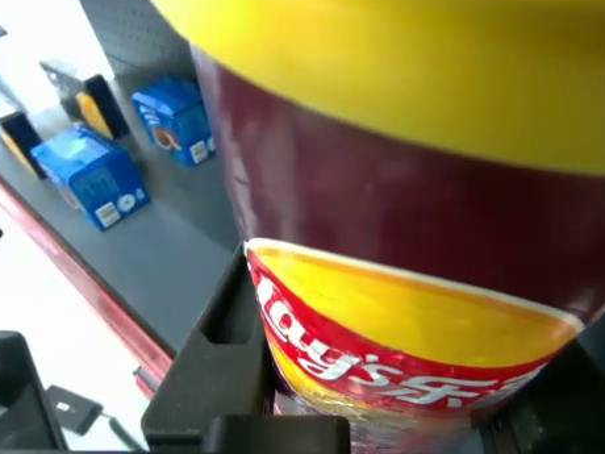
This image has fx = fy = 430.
the surface at x=176, y=419 → the surface at x=172, y=140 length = 62.9 cm
the surface at x=105, y=261 ↔ the surface at x=212, y=233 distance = 14.1 cm
farther one between the surface at x=26, y=423 and the surface at x=105, y=261 = The surface at x=105, y=261
distance camera to the surface at x=162, y=346 = 46.3 cm
estimated 3D distance, the surface at x=147, y=153 to the surface at x=162, y=346 = 37.9 cm
